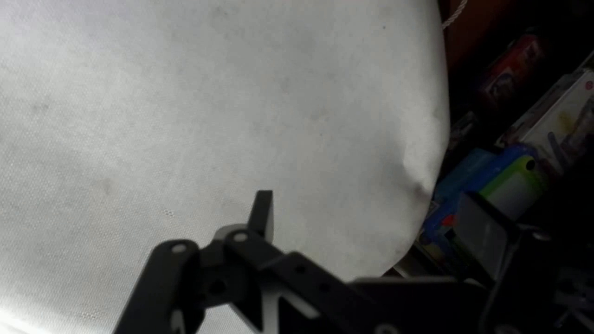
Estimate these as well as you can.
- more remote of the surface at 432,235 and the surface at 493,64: the surface at 493,64
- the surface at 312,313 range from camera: 7.9 cm
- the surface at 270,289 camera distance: 9.3 cm
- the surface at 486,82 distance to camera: 107.1 cm
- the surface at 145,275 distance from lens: 9.5 cm
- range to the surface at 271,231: 14.1 cm
